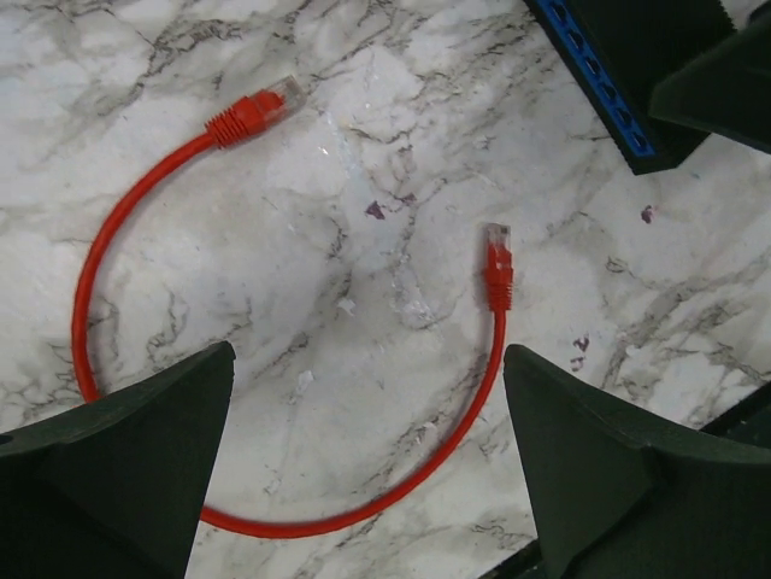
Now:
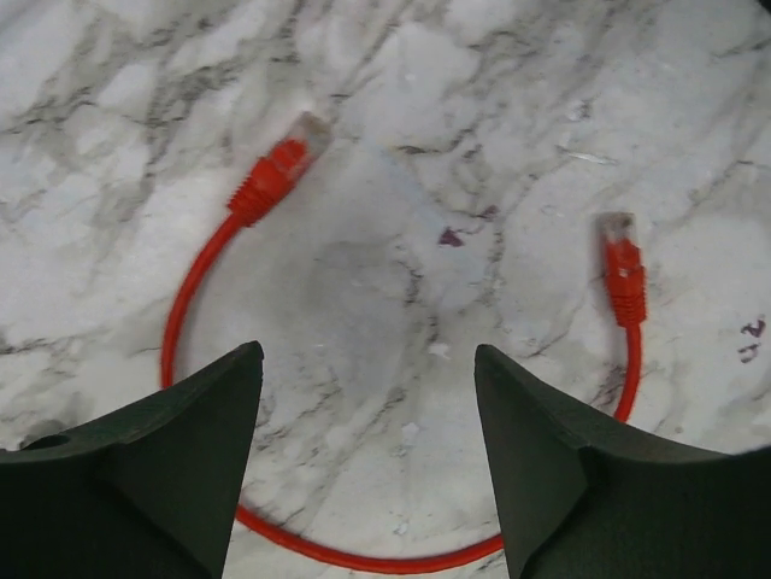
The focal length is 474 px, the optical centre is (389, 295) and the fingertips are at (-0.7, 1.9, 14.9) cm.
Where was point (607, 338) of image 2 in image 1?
[479, 327]
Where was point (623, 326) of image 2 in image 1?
[493, 312]
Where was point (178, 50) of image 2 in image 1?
[202, 1]
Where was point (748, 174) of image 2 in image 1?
[584, 222]
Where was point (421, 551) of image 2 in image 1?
[285, 516]
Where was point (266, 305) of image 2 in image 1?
[206, 227]
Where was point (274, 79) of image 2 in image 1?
[270, 48]
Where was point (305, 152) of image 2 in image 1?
[283, 104]
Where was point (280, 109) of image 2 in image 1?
[268, 71]
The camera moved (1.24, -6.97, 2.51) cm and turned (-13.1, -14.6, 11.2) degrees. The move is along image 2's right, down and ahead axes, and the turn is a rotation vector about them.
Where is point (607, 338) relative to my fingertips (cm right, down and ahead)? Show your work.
Same point in image 1: (479, 327)
Lens distortion: small
With the camera's turn undone = (479, 327) rotated by (13.1, 14.6, -11.2) degrees = (610, 183)
Parallax in y = 183 - 338 = -155 px
Pixels from centre = 183 - 295 = -112 px
Depth = (focal length * move down - pixels from centre * move ahead) / parallax = (474 * (-6.97) - (-112) * 2.51) / (-155) = (-3303.78 - (-281.12)) / (-155) = -3022.66 / (-155) = 19.5 cm
Right of the camera = (x - centre x) * depth / focal length = (607 - 389) * 19.5 / 474 = 9.0 cm
Down from the camera = (y - centre y) * depth / focal length = (338 - 295) * 19.5 / 474 = 1.8 cm
From the fingertips = (right, down, depth) - fingertips = (9.0, 1.8, 19.5) - (-0.7, 1.9, 14.9) = (9.7, -0.1, 4.6) cm
Between the fingers? no
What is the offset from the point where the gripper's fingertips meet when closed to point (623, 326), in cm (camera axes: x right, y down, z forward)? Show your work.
Same point in image 1: (493, 312)
Lens distortion: small
With the camera's turn undone = (493, 312) rotated by (13.1, 14.6, -11.2) degrees = (625, 163)
Parallax in y = 163 - 326 = -163 px
Pixels from centre = 163 - 295 = -132 px
Depth = (focal length * move down - pixels from centre * move ahead) / parallax = (474 * (-6.97) - (-132) * 2.51) / (-163) = (-3303.78 - (-331.32)) / (-163) = -2972.46 / (-163) = 18.2 cm
Right of the camera = (x - centre x) * depth / focal length = (623 - 389) * 18.2 / 474 = 9.0 cm
Down from the camera = (y - centre y) * depth / focal length = (326 - 295) * 18.2 / 474 = 1.2 cm
From the fingertips = (right, down, depth) - fingertips = (9.0, 1.2, 18.2) - (-0.7, 1.9, 14.9) = (9.7, -0.7, 3.3) cm
Between the fingers? no
